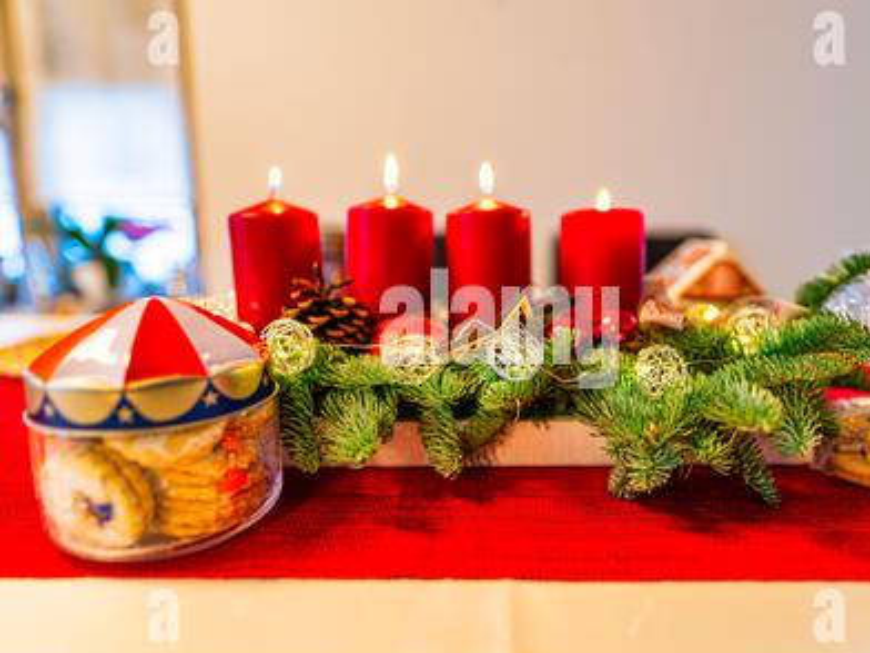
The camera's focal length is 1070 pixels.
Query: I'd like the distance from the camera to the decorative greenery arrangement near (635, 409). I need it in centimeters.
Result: 73.9 cm
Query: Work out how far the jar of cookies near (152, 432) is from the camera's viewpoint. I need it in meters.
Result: 0.650 m
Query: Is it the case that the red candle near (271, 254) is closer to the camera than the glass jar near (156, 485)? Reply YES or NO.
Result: NO
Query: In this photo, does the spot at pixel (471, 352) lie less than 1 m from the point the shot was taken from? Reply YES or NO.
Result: YES
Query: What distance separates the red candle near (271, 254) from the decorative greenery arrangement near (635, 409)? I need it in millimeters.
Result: 359 mm
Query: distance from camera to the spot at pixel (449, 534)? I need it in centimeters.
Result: 71.6 cm
